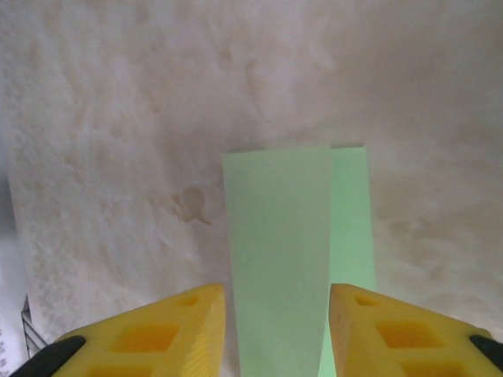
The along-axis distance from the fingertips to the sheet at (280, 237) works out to 9.1 cm.
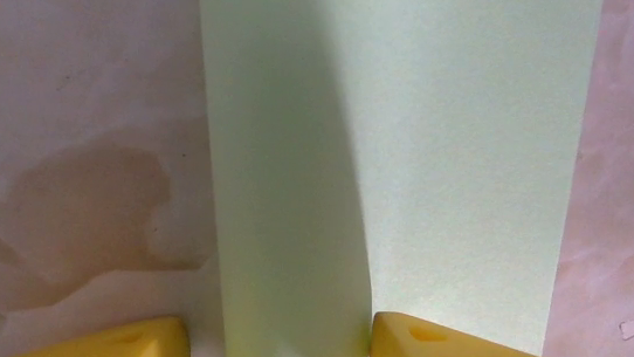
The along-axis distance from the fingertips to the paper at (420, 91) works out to 1.9 cm.
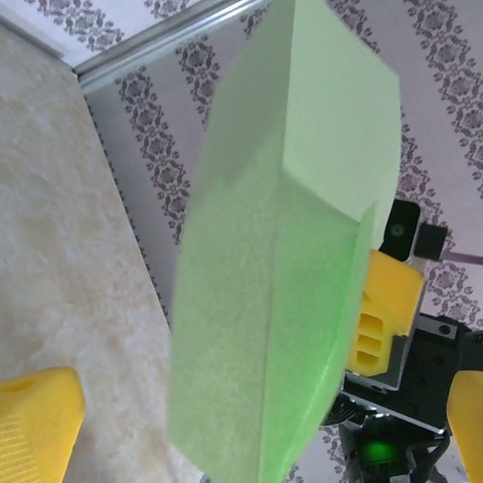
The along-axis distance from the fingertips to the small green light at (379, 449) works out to 12.7 cm.
